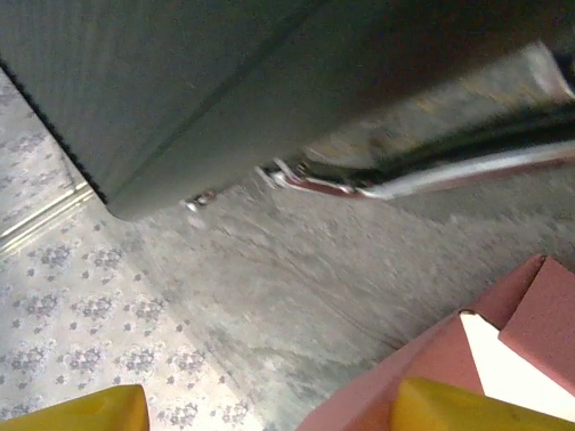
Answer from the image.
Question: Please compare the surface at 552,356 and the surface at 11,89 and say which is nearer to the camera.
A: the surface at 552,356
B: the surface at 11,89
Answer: A: the surface at 552,356

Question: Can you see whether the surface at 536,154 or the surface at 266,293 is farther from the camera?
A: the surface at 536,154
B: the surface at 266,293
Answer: B: the surface at 266,293

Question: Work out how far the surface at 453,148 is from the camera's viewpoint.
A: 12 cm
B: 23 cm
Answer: A: 12 cm

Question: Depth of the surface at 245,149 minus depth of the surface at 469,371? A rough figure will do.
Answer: -3 cm

